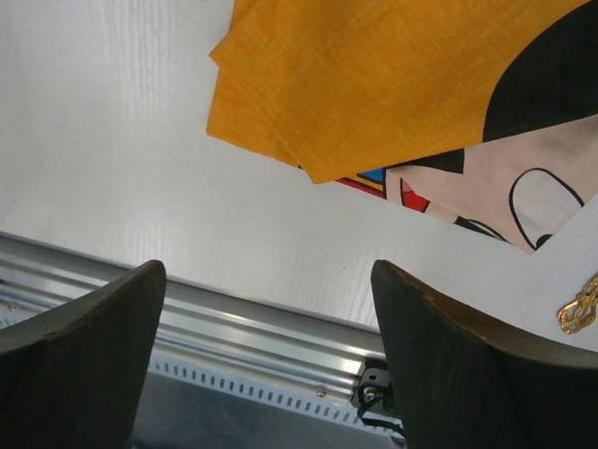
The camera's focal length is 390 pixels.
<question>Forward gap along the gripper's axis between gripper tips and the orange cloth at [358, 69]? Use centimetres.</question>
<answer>13.4 centimetres in the pointing direction.</answer>
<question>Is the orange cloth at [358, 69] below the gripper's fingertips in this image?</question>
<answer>No.</answer>
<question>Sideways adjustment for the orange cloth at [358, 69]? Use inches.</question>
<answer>Just about 2.1 inches to the right.</answer>
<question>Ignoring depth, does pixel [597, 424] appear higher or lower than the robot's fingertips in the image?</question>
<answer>In the image, pixel [597, 424] appears lower than the robot's fingertips.</answer>
